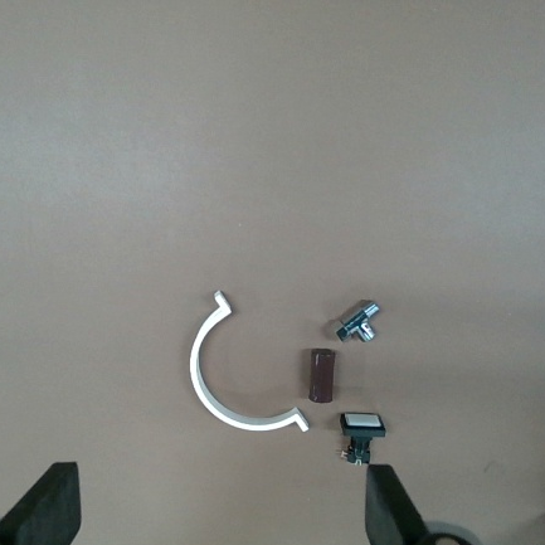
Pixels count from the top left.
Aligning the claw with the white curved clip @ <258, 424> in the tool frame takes 0.6 in to the right and 4.7 in down.
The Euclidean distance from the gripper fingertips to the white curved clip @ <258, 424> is 17.3 in.
